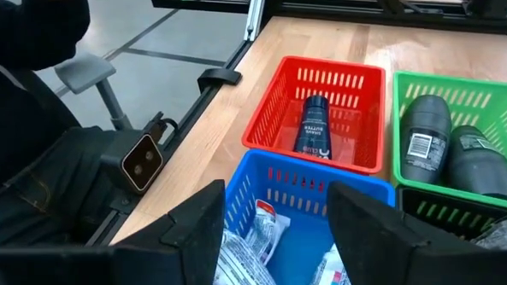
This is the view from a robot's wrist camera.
### Which vertical line of a 3x3 composition grid lies farther from the red tray at <347, 82>: right or left?
left

### Would a person facing the camera need to reach to their right to get the red tray at <347, 82>?
no

